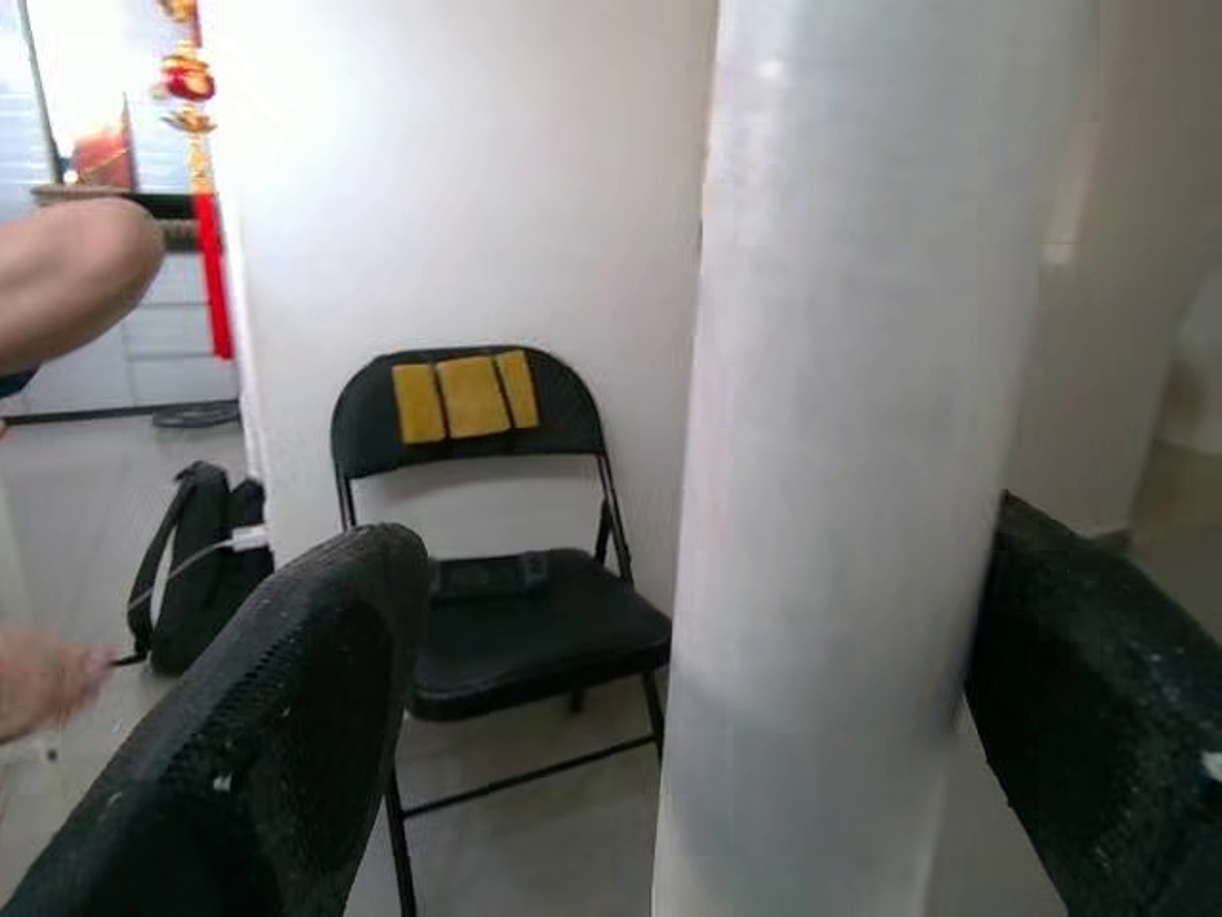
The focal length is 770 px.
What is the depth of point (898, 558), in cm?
7.1
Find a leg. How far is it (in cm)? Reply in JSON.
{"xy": [860, 459], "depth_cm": 6.9}
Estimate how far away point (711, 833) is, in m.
0.09
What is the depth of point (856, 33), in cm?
6.1
